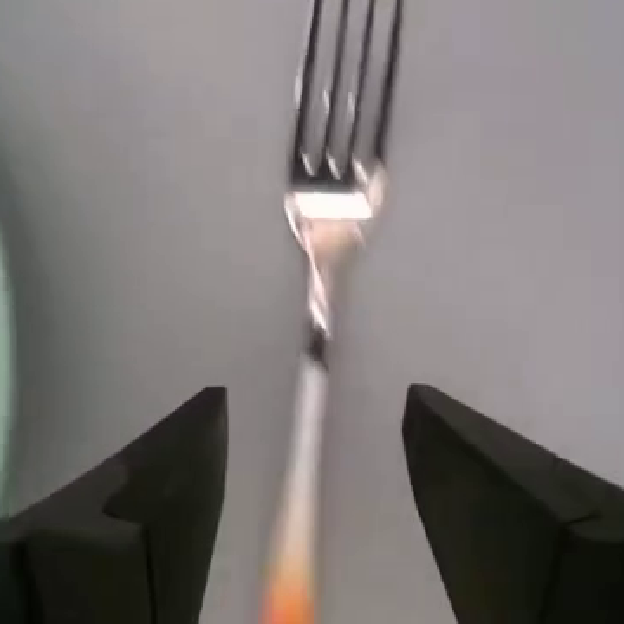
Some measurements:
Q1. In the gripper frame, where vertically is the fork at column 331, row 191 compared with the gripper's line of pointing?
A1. 3.3 cm up

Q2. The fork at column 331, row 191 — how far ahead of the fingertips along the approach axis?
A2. 6.0 cm

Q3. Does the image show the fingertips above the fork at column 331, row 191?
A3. no

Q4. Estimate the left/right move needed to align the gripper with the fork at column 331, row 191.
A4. 0.8 cm right

